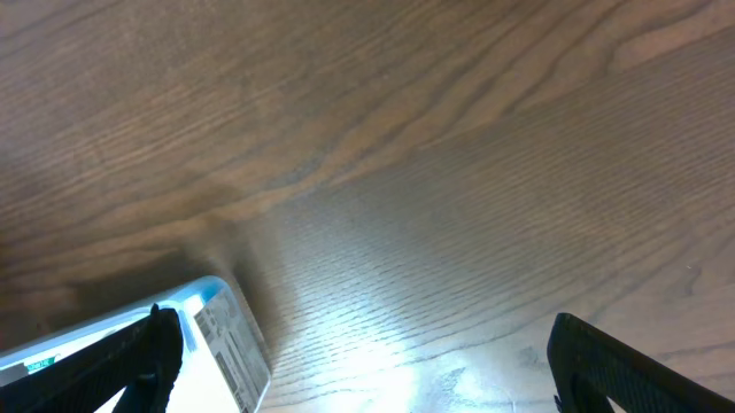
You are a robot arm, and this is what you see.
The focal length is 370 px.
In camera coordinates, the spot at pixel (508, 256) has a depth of 29.2 cm.
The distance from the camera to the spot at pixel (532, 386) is 30.7 cm.
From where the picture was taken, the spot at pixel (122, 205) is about 31.6 cm away.
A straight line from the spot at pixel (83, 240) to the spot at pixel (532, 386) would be 40.5 cm long.
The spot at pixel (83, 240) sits 32.4 cm from the camera.
